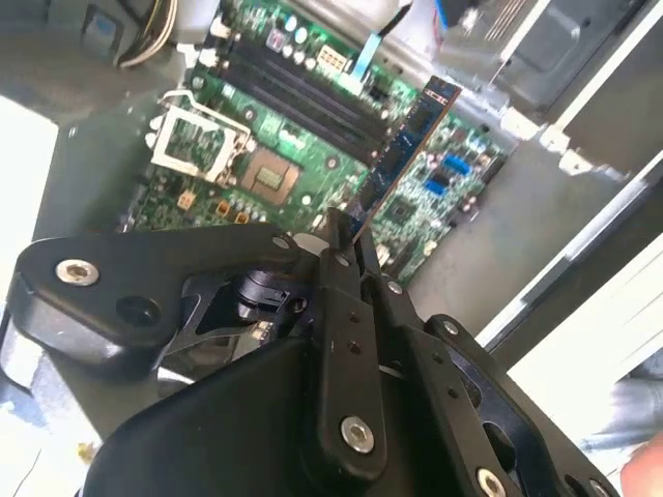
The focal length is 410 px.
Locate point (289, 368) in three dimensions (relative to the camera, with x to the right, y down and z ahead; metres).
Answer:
(-0.008, 0.023, 0.078)

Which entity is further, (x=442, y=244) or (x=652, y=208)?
(x=442, y=244)

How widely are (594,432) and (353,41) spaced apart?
94.1 centimetres

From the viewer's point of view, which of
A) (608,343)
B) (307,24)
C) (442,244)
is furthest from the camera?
(608,343)

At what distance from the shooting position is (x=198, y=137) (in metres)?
0.328

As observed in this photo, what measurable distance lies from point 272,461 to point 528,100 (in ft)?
1.117

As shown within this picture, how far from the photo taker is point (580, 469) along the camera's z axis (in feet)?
0.269

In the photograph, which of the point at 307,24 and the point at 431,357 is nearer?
the point at 431,357

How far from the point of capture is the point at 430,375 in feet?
0.271

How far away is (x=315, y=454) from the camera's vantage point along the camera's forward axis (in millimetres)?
59

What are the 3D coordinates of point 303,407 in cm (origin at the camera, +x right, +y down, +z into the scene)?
(-0.5, 2.8, 7.1)

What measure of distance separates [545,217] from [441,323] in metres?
0.182

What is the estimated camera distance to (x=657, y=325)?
0.433m

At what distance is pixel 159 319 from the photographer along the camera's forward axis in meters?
0.070

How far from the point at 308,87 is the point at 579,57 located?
0.203 metres

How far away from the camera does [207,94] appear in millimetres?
311

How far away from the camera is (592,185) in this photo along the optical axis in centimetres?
23.5

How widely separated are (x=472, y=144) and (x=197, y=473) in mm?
319

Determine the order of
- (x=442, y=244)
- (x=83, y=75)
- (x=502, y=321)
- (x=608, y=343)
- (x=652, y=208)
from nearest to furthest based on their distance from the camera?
1. (x=652, y=208)
2. (x=502, y=321)
3. (x=83, y=75)
4. (x=442, y=244)
5. (x=608, y=343)

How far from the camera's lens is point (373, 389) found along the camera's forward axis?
2.88 inches

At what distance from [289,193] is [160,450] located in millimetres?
305

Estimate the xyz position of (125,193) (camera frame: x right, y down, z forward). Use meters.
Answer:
(-0.169, -0.045, 0.337)
